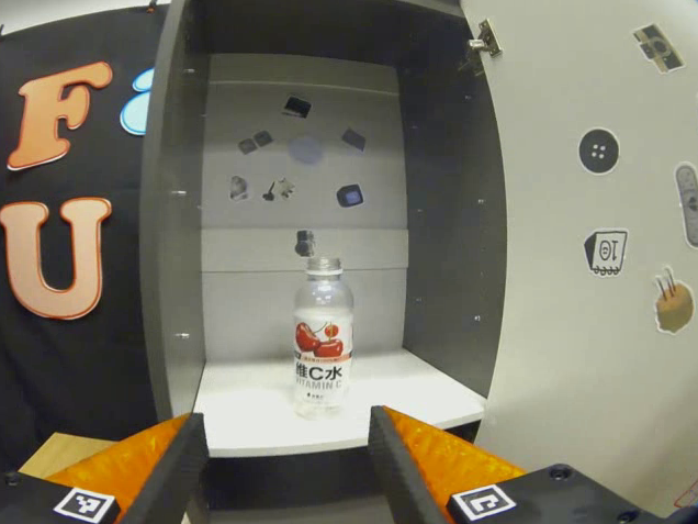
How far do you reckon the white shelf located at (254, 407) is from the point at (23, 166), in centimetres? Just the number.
85.2
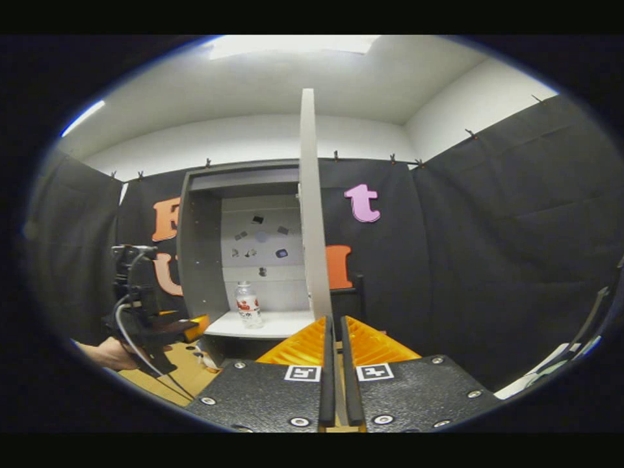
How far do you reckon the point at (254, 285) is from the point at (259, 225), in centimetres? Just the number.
31.9
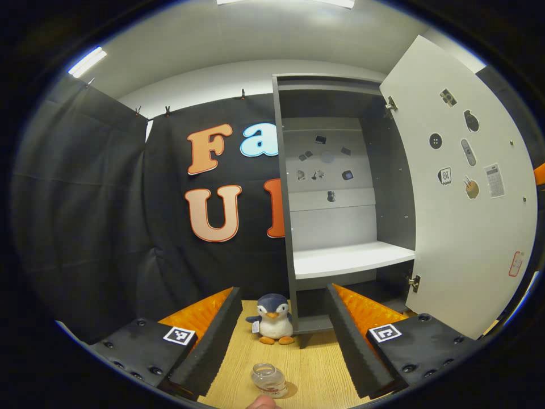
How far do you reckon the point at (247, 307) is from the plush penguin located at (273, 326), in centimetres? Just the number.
38.2
